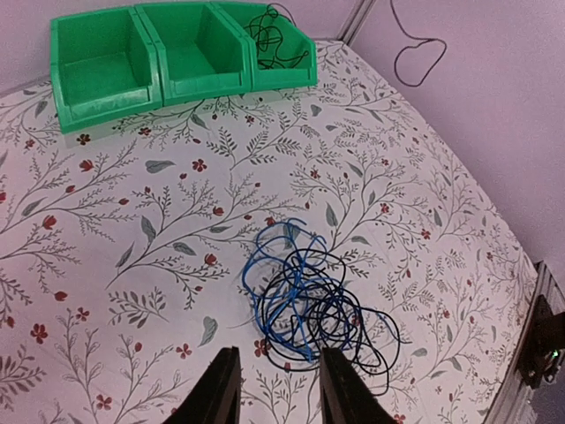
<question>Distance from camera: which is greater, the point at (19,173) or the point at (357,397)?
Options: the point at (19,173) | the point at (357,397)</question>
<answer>the point at (19,173)</answer>
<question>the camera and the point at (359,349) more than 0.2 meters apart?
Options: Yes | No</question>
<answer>Yes</answer>
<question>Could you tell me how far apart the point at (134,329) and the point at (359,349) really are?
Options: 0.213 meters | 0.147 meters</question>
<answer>0.213 meters</answer>
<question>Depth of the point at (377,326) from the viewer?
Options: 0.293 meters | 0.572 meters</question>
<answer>0.293 meters</answer>
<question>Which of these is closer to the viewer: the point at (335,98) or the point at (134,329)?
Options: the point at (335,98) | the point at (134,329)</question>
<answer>the point at (134,329)</answer>
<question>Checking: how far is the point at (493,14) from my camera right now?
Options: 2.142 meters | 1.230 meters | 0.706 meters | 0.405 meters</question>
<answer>0.405 meters</answer>
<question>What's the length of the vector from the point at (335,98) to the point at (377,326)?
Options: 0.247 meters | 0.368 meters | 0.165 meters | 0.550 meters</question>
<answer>0.368 meters</answer>
